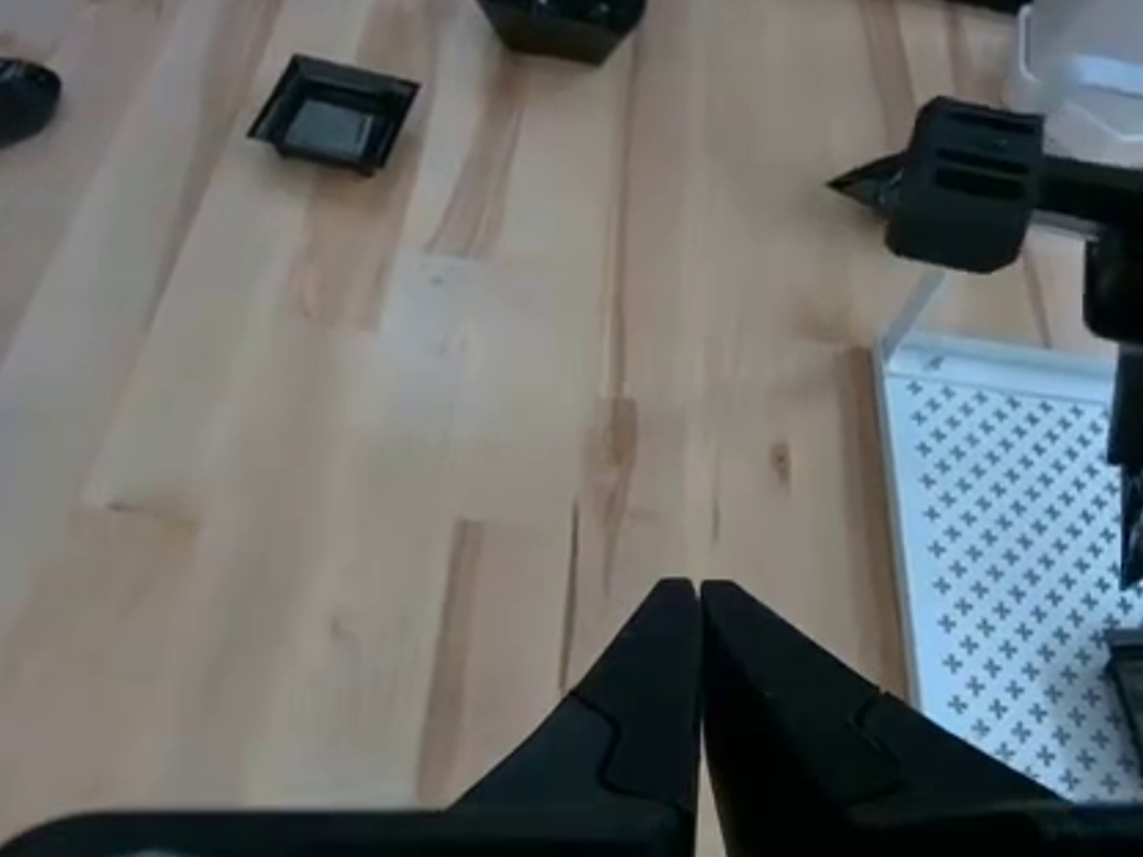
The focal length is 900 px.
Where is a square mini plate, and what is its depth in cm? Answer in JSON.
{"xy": [336, 111], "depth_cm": 41.7}
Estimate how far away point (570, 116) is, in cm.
45.8
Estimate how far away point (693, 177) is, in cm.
45.1
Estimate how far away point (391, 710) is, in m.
0.295
